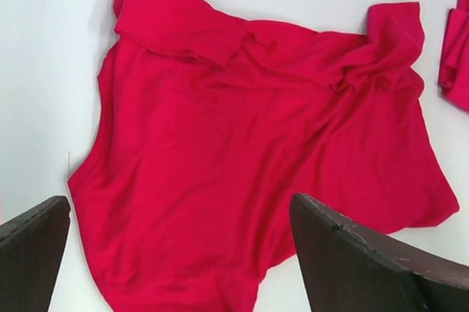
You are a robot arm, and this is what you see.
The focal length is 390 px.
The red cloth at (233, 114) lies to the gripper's right.
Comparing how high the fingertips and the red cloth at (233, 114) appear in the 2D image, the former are lower.
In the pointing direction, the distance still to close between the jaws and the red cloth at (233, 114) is 11.7 in.
